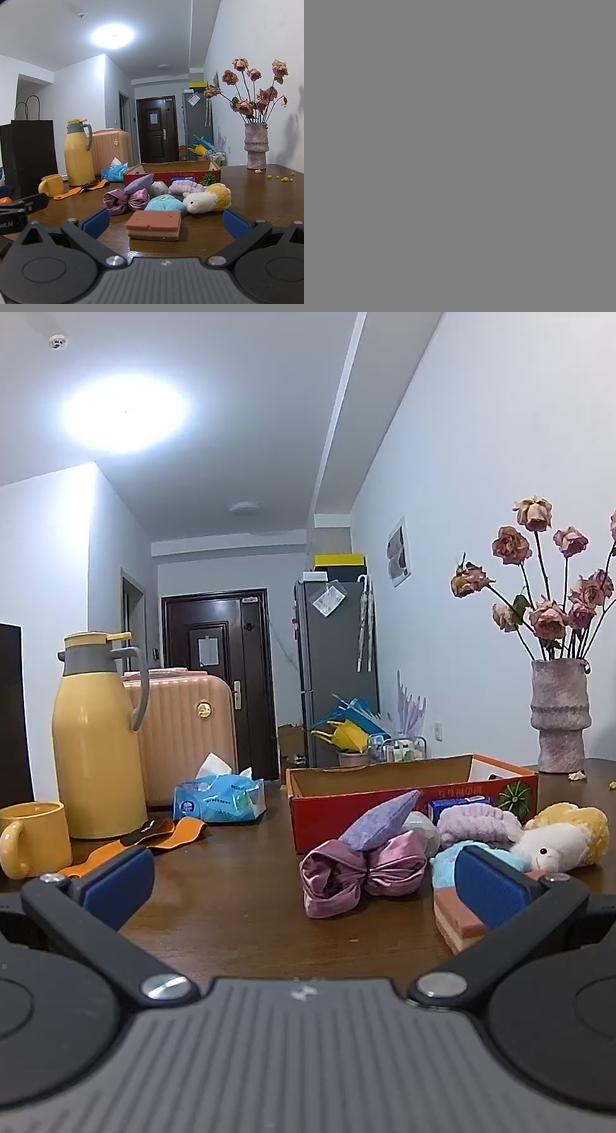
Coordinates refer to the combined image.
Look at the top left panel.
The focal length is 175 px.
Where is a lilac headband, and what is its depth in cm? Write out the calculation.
Position in the image: (185, 186)
Edges: (168, 188), (203, 187)
Span in the image = √((203 - 168)² + (188 - 187)²) = 35 px
Actual span ≈ 10.1 cm
Distance from the camera = focal length · actual span / span in the image = 175 · 10.1 / 35 = 50.5 cm
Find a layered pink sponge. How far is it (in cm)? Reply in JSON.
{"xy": [154, 225], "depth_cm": 30.1}
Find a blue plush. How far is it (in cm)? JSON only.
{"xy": [165, 203], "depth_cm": 40.1}
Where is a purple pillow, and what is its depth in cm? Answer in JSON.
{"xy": [139, 183], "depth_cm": 45.1}
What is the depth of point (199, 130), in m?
3.300
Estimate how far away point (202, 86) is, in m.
3.210
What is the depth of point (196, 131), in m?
3.311
